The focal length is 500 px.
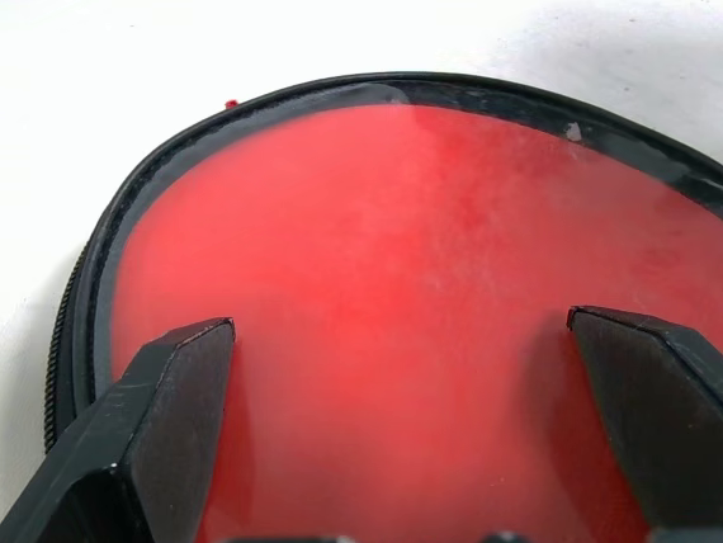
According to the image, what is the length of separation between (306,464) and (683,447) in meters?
0.061

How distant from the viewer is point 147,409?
0.211 feet

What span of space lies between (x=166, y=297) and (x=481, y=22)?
0.671ft

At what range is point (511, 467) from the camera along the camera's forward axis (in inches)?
3.61

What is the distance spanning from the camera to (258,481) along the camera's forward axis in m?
0.089

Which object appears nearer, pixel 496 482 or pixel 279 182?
pixel 496 482

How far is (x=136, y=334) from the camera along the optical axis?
102mm

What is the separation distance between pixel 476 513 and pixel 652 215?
0.095 metres

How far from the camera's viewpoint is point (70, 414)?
0.282 feet

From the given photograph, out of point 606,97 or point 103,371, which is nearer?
point 103,371

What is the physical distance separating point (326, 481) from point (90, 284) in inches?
2.49

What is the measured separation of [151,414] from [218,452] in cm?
3.1

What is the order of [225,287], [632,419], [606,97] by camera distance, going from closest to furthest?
1. [632,419]
2. [225,287]
3. [606,97]

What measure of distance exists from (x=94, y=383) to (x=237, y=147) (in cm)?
7.8

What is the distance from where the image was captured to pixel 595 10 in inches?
9.84

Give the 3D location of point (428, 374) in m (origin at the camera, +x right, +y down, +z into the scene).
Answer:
(0.014, 0.022, 0.104)

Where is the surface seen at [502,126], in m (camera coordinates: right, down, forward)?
(0.044, -0.045, 0.156)

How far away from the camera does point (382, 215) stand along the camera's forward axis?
131mm

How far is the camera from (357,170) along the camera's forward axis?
14.1 cm

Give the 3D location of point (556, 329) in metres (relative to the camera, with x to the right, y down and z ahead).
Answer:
(0.043, 0.013, 0.110)

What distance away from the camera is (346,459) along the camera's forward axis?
9.2 centimetres

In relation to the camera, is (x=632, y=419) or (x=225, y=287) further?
(x=225, y=287)

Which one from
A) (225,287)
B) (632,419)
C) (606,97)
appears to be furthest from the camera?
(606,97)
